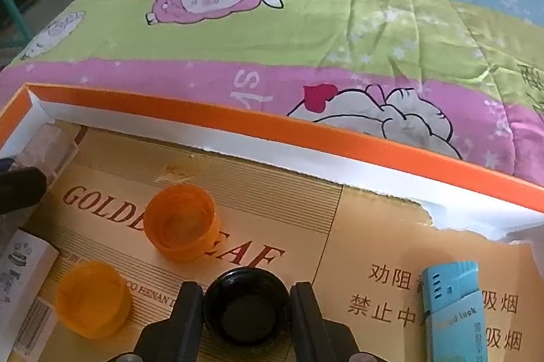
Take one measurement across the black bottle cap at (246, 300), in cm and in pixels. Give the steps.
True size ≈ 2.8 cm
Endpoints: (246, 267), (246, 347)
Size in pixels = 347 - 267 = 80 px
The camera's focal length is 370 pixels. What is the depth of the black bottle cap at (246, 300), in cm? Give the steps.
Distance from the camera = focal length * true size / size in pixels = 370 * 2.8 / 80 = 12.9 cm
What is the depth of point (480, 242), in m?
0.130
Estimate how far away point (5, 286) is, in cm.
13.2
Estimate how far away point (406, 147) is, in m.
0.122
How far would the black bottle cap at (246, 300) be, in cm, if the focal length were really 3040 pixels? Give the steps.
Distance from the camera = focal length * true size / size in pixels = 3040 * 2.8 / 80 = 106.4 cm
